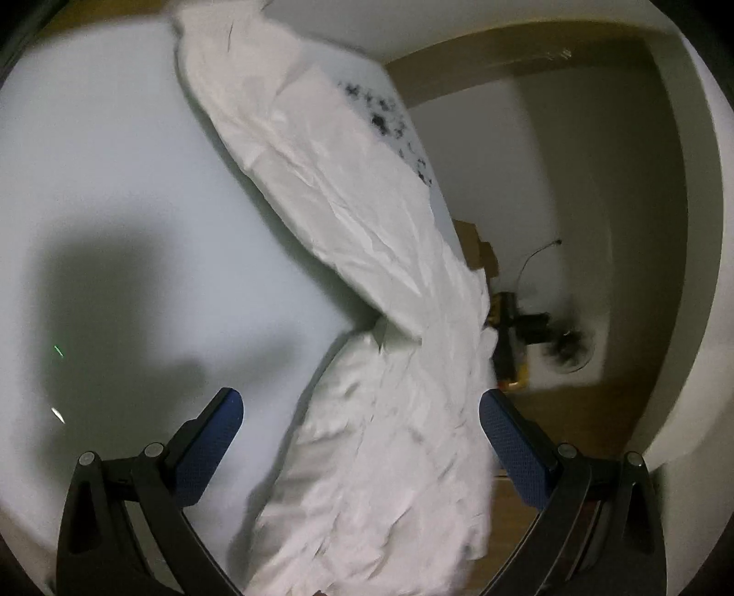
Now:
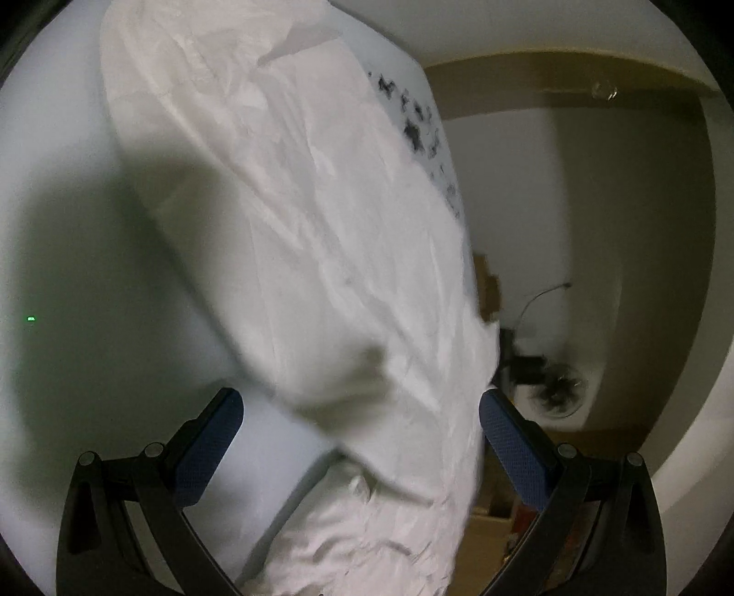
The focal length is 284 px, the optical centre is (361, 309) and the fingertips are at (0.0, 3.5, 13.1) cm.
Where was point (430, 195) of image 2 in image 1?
[396, 164]
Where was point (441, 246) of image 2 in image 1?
[408, 200]
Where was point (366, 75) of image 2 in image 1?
[337, 88]
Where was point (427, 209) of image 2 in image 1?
[394, 174]
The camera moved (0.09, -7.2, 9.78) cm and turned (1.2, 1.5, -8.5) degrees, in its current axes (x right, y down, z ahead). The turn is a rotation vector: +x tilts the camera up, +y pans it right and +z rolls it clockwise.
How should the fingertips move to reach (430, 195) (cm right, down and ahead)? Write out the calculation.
In image 1: (396, 164)
Lens distortion: too large to triangulate
Depth by eye ≈ 25.6 cm
Right of the camera ≈ 6.8 cm
Down from the camera ≈ -11.1 cm
Offset = (right, down, depth) - fingertips = (6.8, -11.1, 25.6) - (0.0, 3.5, 13.1) = (6.8, -14.6, 12.5) cm
Between the fingers? no
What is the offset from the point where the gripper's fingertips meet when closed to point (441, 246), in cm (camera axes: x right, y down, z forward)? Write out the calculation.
In image 1: (408, 200)
Lens distortion: too large to triangulate
Depth by eye ≈ 27.1 cm
Right of the camera ≈ 8.0 cm
Down from the camera ≈ -6.2 cm
Offset = (right, down, depth) - fingertips = (8.0, -6.2, 27.1) - (0.0, 3.5, 13.1) = (8.0, -9.7, 14.0) cm
Between the fingers? no
